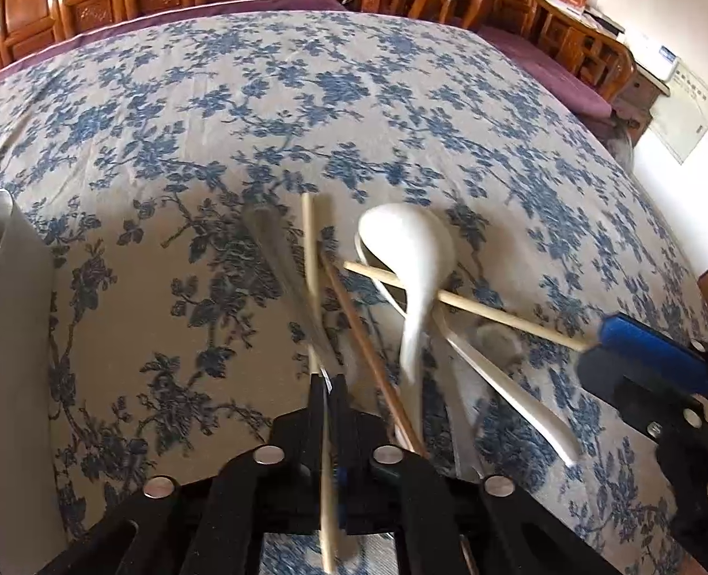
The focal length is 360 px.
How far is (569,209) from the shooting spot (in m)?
0.258

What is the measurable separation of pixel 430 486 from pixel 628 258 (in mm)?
299

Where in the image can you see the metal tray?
[6, 343]

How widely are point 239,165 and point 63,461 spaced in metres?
0.199

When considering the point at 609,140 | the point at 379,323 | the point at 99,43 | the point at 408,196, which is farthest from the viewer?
the point at 609,140

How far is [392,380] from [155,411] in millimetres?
107

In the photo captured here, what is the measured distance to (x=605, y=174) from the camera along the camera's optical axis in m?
0.319

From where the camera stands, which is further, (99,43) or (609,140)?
(609,140)

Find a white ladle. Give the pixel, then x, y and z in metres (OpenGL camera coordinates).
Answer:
(412, 257), at (0.027, 0.014, -0.161)

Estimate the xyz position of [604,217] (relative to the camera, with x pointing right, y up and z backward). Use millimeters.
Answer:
(236, 67, -268)

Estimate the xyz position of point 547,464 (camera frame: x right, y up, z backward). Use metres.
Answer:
(0.101, -0.089, -0.146)

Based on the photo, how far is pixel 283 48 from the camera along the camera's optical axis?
323 mm

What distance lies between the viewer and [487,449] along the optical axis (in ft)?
0.481

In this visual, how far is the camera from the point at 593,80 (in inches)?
34.57

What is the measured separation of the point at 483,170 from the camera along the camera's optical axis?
25.6cm

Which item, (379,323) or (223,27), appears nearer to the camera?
(379,323)

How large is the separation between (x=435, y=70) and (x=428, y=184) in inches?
8.90

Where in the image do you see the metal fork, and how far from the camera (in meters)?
(278, 263), 0.178 meters

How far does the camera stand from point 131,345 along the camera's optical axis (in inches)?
5.53

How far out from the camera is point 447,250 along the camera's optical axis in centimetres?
17.1
